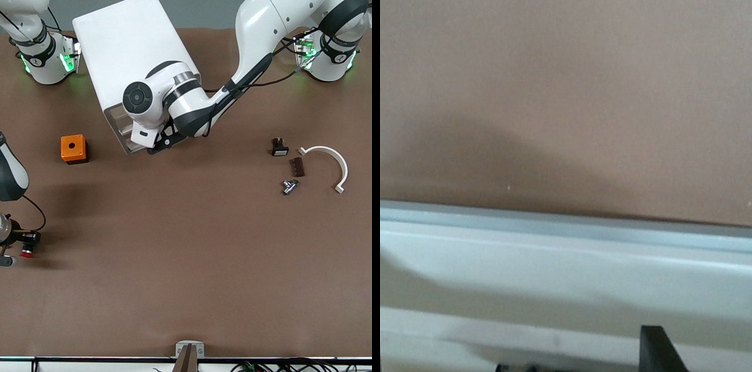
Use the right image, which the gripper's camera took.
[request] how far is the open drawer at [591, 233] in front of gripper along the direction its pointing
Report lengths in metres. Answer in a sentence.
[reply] The open drawer at [591, 233] lies ahead of the gripper tips, along the gripper axis, by 0.066 metres.
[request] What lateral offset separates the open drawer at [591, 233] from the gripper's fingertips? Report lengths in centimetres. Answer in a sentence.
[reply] Laterally, the open drawer at [591, 233] lies away from the gripper tips by 3.8 centimetres right.
